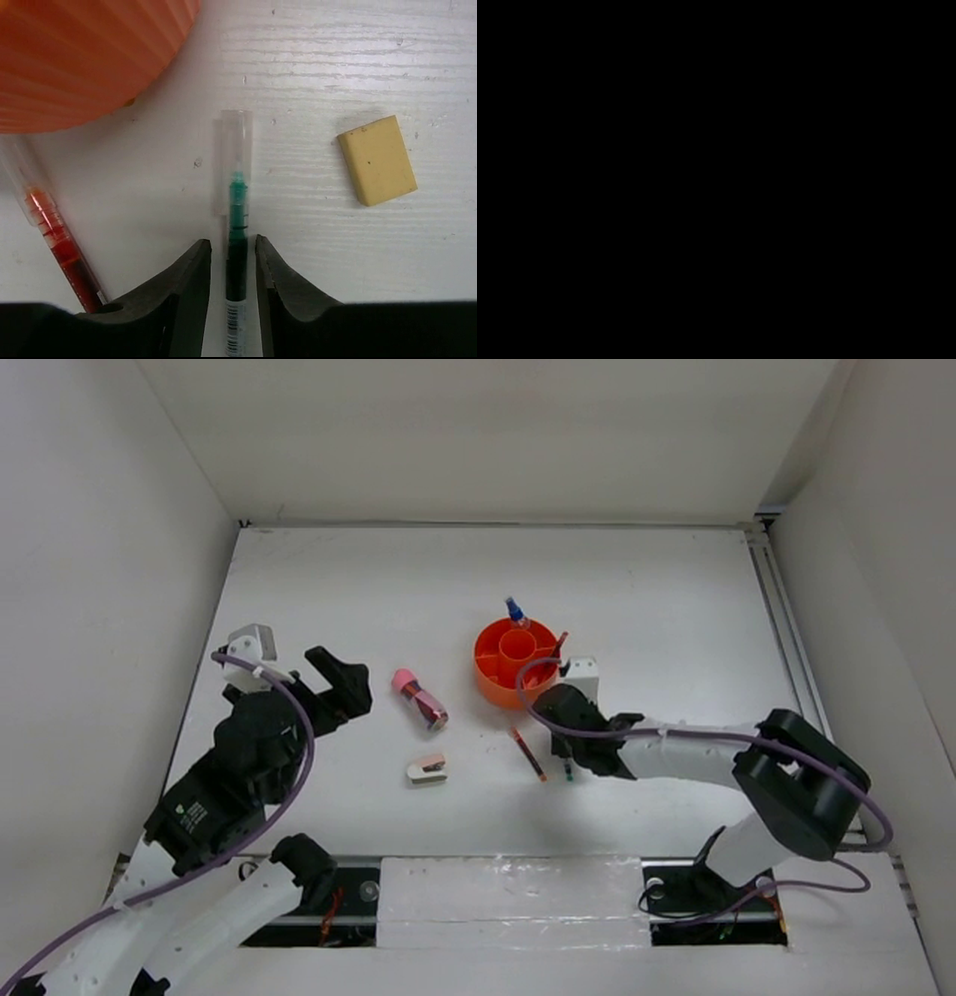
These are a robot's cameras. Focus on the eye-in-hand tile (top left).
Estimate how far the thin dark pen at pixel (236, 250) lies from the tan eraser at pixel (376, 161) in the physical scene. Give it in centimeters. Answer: Roughly 7.0 cm in a straight line.
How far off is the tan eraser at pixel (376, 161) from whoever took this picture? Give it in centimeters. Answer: I'd say 13.5 cm.
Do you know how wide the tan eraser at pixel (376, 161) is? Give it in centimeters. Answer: Looks like 2.4 cm.
